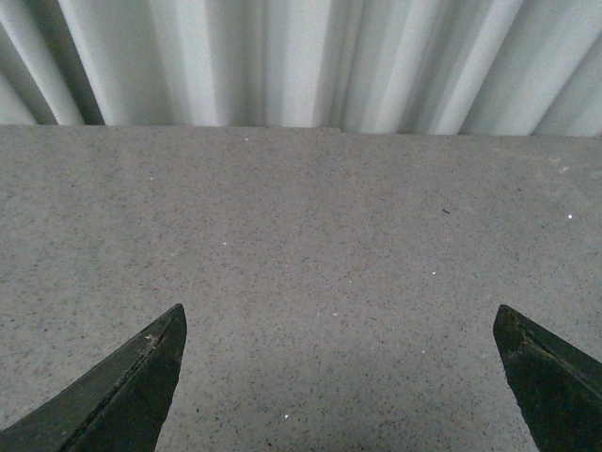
Query: Report the depth value at the spot at (253,143). Tell me briefly.
Result: 50 centimetres, roughly.
Query: For this image, is the camera closer to the spot at (277,97) or not, when compared with the spot at (35,213)? Reply YES or NO.
Result: NO
Query: Find how much deeper the spot at (543,123) is than the spot at (211,294) in this image. Tell me briefly.
Result: Around 23 centimetres, I think.
Query: camera to the spot at (12,264) distance pls
Answer in a sentence.
Result: The depth is 35 centimetres.
Query: Would the spot at (202,35) be more than 100 centimetres from the camera in this shot? Reply YES or NO.
Result: NO
